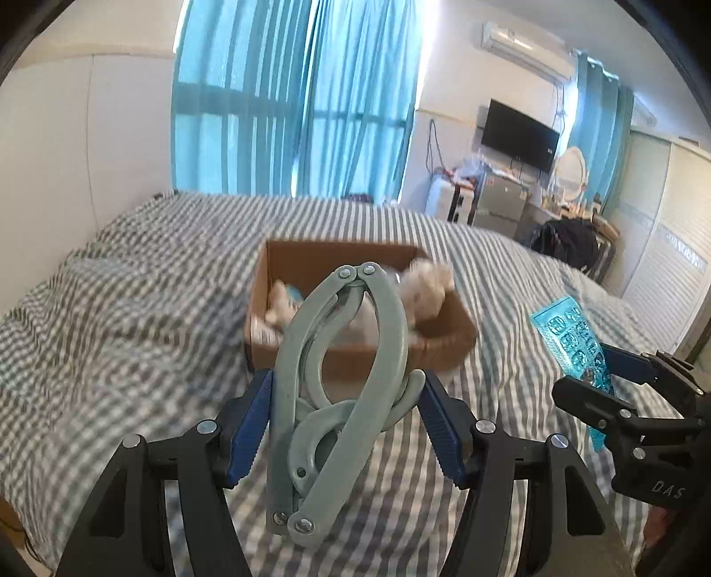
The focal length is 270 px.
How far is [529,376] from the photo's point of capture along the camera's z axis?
30.9cm

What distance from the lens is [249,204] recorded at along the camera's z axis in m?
0.66

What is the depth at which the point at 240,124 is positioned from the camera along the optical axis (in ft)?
3.44

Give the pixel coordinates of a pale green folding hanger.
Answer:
(338,391)

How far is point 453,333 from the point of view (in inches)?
11.01

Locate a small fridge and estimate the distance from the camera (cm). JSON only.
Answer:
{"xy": [498, 209], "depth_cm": 171.4}

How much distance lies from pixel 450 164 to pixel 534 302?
192.5 centimetres

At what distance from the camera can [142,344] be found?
0.27 m

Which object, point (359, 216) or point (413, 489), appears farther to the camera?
point (359, 216)

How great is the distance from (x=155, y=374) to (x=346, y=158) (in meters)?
2.30

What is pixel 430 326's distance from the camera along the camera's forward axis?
331mm

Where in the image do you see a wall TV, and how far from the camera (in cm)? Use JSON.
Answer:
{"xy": [520, 133], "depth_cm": 156.9}

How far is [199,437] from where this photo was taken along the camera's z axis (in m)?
0.07

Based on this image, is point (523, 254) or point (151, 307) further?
point (523, 254)

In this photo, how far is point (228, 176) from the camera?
3.641 ft

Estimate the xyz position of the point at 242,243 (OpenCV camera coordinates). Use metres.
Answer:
(-0.195, -0.116, 0.488)

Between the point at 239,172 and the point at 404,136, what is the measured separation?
4.797ft

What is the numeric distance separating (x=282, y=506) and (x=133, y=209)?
0.72 meters

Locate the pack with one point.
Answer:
(573, 337)

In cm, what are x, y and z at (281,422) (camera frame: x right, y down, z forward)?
(-2.4, 4.6, 9.7)

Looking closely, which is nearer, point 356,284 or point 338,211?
point 356,284

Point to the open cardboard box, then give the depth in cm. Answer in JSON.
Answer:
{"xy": [445, 342], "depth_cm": 22.8}
